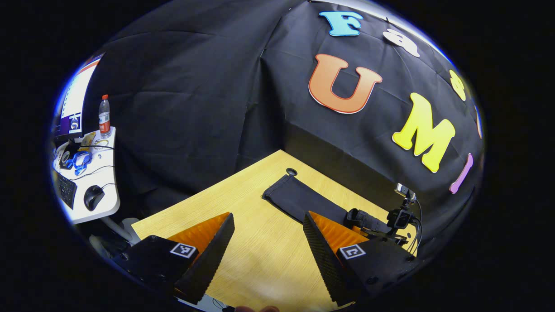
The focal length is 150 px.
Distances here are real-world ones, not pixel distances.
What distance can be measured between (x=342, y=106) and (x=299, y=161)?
0.387m

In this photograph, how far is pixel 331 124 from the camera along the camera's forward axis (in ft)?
1.973

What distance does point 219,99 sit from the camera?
2.011 feet

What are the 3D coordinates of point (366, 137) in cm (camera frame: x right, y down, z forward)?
(39.1, -9.1, 54.4)

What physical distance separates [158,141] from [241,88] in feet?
1.679

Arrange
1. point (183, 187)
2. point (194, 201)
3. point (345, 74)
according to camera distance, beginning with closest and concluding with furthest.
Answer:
point (194, 201) < point (345, 74) < point (183, 187)

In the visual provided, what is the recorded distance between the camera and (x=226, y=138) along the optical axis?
748 mm

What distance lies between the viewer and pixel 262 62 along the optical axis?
62.6 centimetres

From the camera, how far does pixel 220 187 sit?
404 mm

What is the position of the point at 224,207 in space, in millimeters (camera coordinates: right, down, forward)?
(-141, 156, 345)

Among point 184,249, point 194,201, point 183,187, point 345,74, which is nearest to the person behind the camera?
point 184,249

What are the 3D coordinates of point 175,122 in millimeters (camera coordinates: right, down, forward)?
(-464, -175, 530)

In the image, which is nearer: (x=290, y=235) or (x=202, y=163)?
(x=290, y=235)

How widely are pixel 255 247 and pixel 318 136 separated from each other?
561 millimetres

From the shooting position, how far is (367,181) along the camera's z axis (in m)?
0.601

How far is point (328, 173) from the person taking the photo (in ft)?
2.315

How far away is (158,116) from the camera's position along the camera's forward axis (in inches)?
17.66

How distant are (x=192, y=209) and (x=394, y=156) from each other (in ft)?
2.569

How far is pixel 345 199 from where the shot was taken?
58.9cm

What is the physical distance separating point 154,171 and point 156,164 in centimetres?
5.5

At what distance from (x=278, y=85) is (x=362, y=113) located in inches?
16.77

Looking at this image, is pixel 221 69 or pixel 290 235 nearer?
pixel 290 235
